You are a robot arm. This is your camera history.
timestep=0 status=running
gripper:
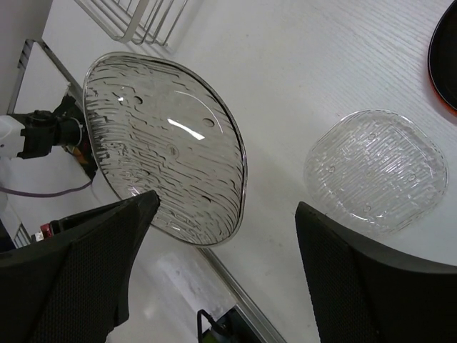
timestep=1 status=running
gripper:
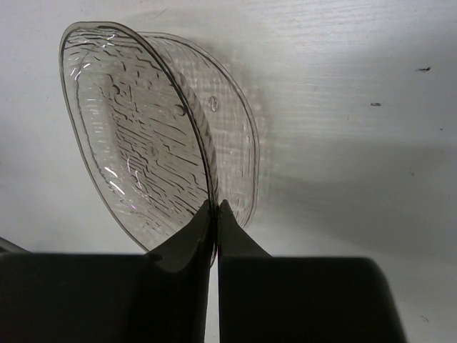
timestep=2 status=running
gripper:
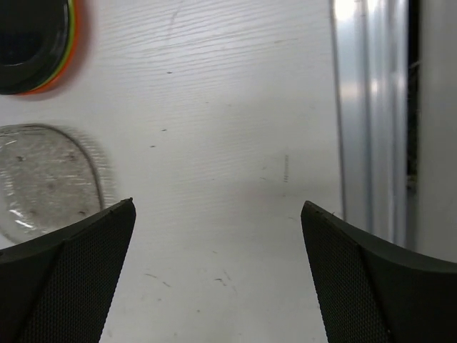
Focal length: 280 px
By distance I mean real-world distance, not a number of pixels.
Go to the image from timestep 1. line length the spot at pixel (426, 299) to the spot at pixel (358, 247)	4.7 centimetres
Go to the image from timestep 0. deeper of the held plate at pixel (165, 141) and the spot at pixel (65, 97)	the spot at pixel (65, 97)
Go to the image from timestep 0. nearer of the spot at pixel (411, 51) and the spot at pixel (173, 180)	the spot at pixel (173, 180)
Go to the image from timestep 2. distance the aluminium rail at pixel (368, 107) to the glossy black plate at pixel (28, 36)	33.0 centimetres
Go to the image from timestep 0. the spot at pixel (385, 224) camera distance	34.2 centimetres
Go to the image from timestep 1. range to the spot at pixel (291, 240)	19.0 centimetres
